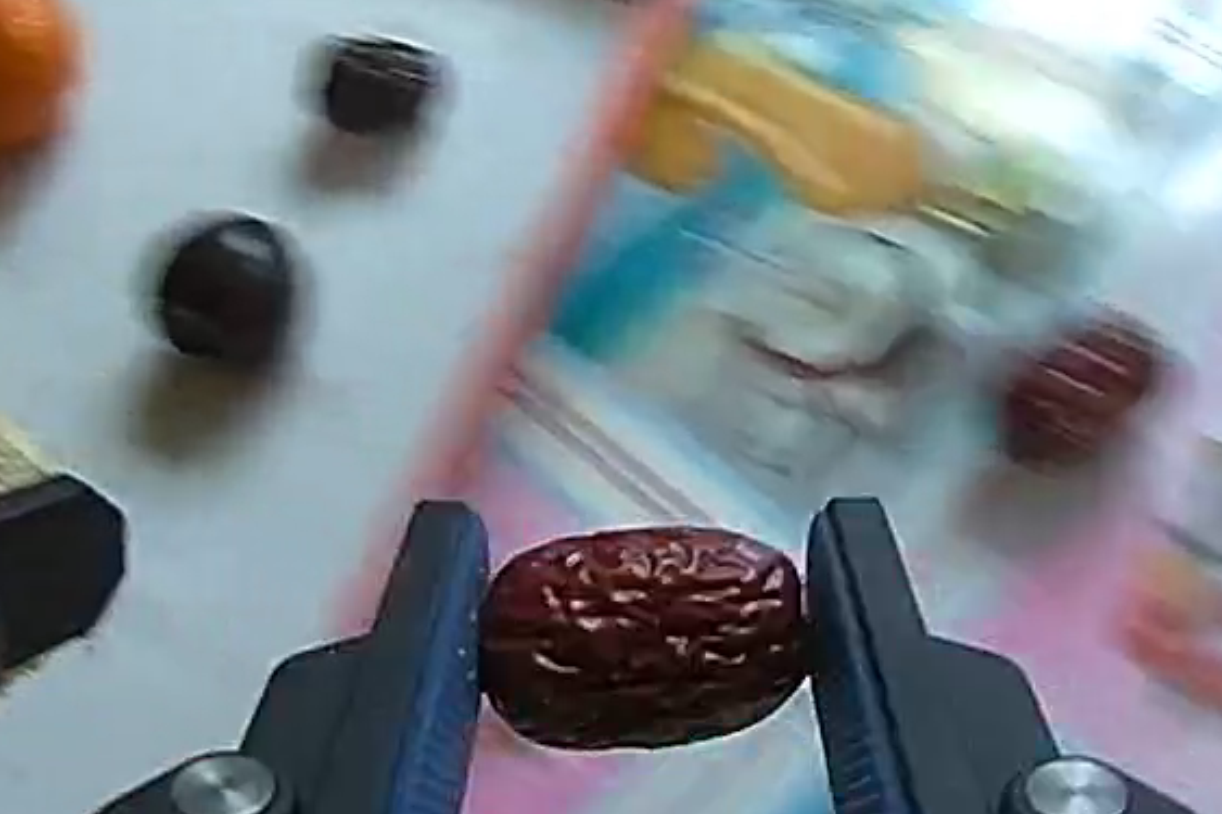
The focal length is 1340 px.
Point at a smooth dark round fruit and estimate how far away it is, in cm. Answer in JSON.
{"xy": [224, 291], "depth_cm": 21.6}
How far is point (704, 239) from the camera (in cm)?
24.1
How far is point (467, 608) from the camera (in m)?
0.107
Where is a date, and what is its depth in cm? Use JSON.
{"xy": [611, 634], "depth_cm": 11.0}
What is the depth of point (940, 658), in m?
0.095
